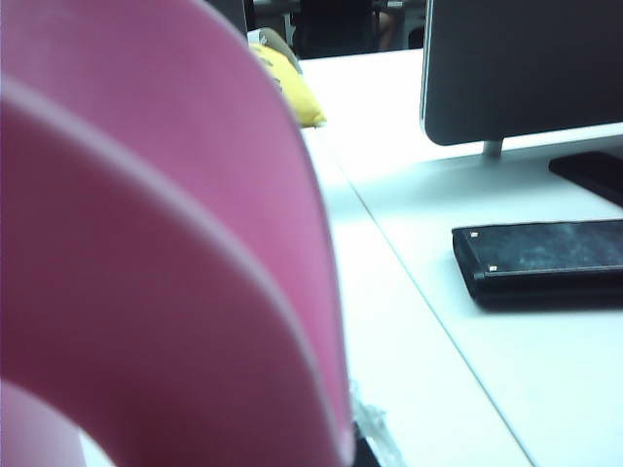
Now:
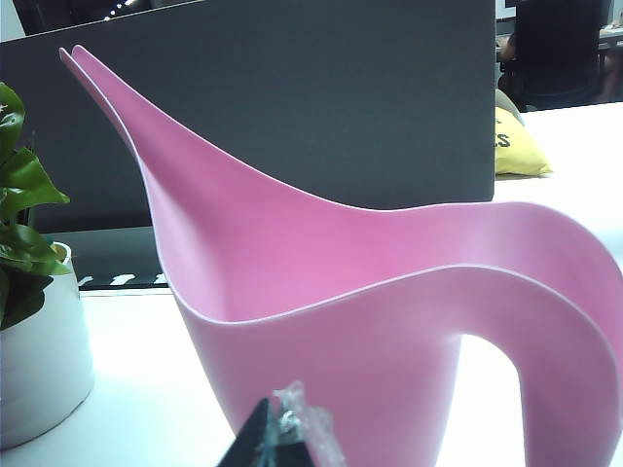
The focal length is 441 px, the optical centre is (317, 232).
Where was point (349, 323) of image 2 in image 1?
out of view
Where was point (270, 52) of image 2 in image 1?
out of view
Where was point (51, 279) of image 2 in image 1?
out of view
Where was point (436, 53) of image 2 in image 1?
out of view
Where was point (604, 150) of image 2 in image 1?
[374, 97]
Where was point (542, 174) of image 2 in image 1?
[317, 123]
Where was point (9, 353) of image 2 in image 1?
out of view
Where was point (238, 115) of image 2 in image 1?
out of view
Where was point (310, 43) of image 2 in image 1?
out of view
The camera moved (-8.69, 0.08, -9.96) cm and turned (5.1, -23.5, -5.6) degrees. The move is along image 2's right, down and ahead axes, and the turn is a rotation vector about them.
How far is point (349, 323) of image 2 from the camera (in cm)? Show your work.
Match in image 1: out of view, so can't triangulate
Depth by eye ≈ 15.4 cm
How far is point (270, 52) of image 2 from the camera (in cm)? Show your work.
Match in image 1: out of view, so can't triangulate
Depth by eye ≈ 58.3 cm
